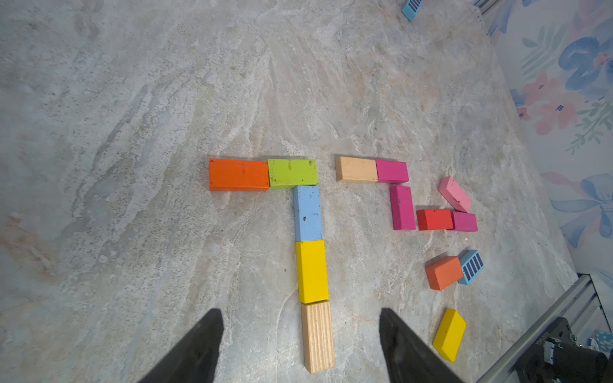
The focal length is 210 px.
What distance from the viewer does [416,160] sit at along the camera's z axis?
0.360 m

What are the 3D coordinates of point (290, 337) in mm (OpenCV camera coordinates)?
(-13, 141, 227)

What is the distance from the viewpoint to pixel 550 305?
0.432m

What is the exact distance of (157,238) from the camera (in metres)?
0.200

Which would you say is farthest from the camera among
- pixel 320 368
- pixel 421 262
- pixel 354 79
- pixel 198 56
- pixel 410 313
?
pixel 354 79

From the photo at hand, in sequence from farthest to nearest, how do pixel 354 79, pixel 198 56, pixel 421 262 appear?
pixel 354 79
pixel 421 262
pixel 198 56

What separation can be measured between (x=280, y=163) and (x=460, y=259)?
0.331 meters

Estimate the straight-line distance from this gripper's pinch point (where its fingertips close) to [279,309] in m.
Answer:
0.150

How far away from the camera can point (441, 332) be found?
0.300 meters

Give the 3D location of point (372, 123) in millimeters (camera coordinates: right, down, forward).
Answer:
(111, -105, 338)

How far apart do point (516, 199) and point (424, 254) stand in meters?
0.318

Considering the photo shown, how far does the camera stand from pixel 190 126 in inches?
9.11

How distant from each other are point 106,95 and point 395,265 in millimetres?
378

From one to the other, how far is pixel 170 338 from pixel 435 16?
0.714m

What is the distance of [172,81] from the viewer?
0.233 m

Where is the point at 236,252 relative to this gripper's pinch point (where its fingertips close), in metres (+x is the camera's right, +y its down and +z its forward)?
(-0.068, 0.005, 0.128)

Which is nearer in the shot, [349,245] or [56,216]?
[56,216]

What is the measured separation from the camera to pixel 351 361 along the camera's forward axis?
0.248 metres

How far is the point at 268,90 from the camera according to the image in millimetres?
276

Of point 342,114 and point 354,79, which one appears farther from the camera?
point 354,79

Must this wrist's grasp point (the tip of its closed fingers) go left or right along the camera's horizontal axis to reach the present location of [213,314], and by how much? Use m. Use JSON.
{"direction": "left", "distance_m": 0.036}

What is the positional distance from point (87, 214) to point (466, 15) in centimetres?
83.4

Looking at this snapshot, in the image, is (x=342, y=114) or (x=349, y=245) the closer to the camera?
(x=349, y=245)

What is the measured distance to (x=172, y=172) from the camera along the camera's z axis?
215 millimetres

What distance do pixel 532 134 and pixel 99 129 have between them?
0.891 metres

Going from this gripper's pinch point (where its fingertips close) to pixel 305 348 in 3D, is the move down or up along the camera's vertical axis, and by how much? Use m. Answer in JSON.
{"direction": "down", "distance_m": 0.101}

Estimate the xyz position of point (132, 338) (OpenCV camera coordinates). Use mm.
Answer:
(-143, 113, 180)
